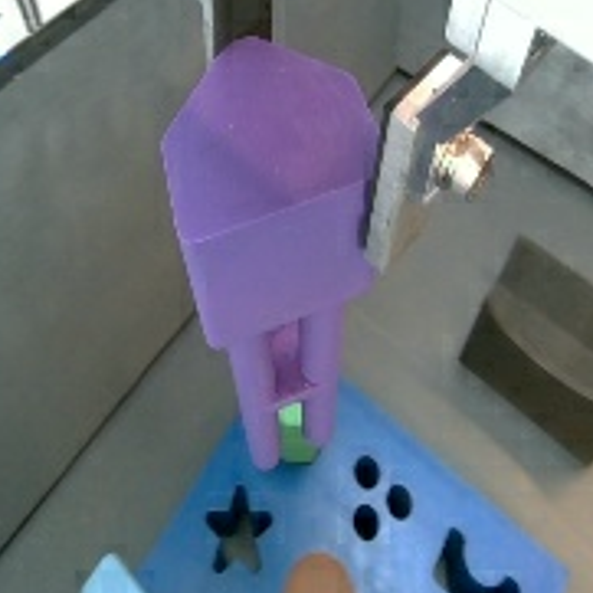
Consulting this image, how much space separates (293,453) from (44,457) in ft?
0.663

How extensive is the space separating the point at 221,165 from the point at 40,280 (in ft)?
0.991

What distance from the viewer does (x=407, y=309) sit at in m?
0.492

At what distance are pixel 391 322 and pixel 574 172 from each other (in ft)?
0.822

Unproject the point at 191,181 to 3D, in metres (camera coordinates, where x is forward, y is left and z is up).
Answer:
(0.152, 0.032, 0.026)

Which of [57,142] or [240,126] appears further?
[57,142]

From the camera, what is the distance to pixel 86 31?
0.408 m

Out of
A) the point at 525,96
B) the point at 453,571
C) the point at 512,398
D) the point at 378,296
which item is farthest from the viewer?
the point at 525,96

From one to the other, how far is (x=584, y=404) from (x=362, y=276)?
30.0 centimetres

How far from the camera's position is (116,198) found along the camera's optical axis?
0.429 m

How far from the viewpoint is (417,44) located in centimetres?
61.8

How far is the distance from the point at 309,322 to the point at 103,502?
0.284 m

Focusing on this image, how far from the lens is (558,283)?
475 mm

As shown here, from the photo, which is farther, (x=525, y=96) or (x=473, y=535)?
(x=525, y=96)

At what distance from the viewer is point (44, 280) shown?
0.396m

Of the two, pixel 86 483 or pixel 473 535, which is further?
pixel 86 483

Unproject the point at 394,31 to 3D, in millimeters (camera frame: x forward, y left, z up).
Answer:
(624, -121, 246)

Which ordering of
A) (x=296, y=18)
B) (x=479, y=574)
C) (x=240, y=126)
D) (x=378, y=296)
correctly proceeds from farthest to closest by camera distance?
(x=296, y=18)
(x=378, y=296)
(x=479, y=574)
(x=240, y=126)

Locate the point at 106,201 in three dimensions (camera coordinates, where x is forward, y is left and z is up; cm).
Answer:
(42.4, 16.0, 6.0)

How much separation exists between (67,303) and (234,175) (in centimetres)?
30.9

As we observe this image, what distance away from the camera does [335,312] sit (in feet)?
0.657

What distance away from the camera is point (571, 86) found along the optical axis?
0.549 m

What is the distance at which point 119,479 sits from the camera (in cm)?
41.7
